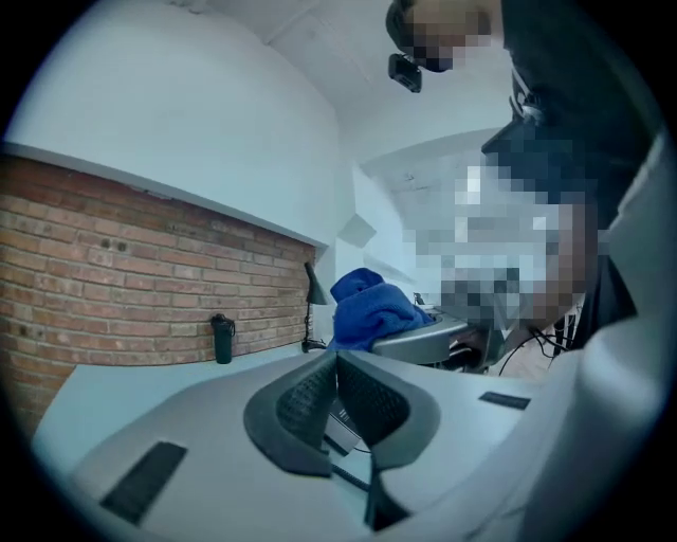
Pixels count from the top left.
In the depth comparison of the spot at pixel (353,411) and the spot at pixel (379,130), the closer one is the spot at pixel (353,411).
The z-distance from the camera to the spot at pixel (195,237) is 21.4 inches.
From the viewpoint, the spot at pixel (319,144) is farther than the spot at pixel (243,267) by approximately 15.0 inches.
The spot at pixel (327,391) appears at a camera distance of 3.5 inches.
